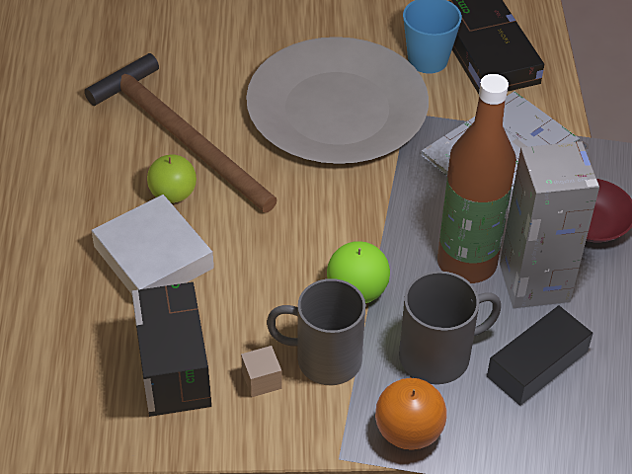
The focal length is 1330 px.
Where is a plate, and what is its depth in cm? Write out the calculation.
Location: (337, 100)
Edge pixels: (247, 100), (428, 100)
Apparent size = 428 - 247 = 181 px
True size: about 24.8 cm
Depth = focal length * true size / apparent size = 1330 * 24.8 / 181 = 182.2 cm
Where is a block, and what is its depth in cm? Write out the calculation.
Location: (539, 355)
Edge pixels: (499, 386), (580, 321)
Apparent size = sqrt((580 - 499)^2 + (386 - 321)^2) = 104 px
True size: about 12.4 cm
Depth = focal length * true size / apparent size = 1330 * 12.4 / 104 = 158.6 cm
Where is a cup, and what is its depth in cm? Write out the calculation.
Location: (431, 33)
Edge pixels: (406, 36), (455, 36)
Apparent size = 455 - 406 = 49 px
True size: about 6.8 cm
Depth = focal length * true size / apparent size = 1330 * 6.8 / 49 = 184.6 cm
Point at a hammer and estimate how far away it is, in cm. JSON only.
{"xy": [178, 126], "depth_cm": 179.0}
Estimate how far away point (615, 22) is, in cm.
337.2
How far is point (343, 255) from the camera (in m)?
1.59
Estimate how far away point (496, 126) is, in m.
1.48
